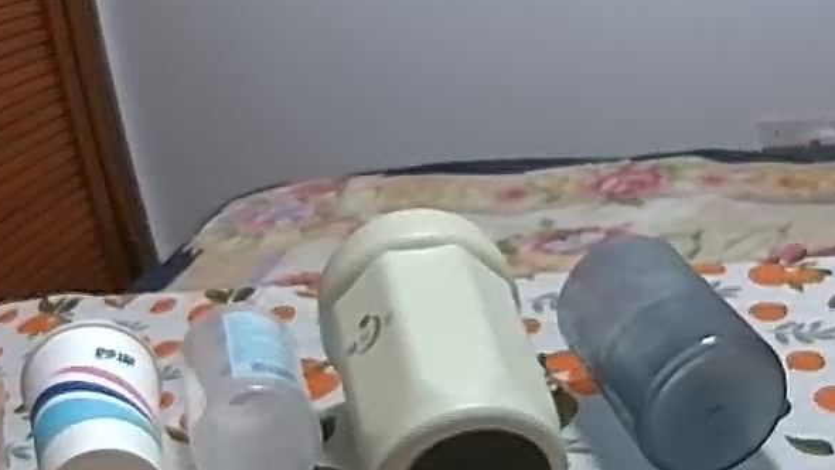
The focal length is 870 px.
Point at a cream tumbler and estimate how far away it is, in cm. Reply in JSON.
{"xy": [457, 433], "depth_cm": 27.4}
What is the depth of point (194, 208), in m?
2.476
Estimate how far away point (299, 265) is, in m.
1.231
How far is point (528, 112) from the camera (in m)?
2.245
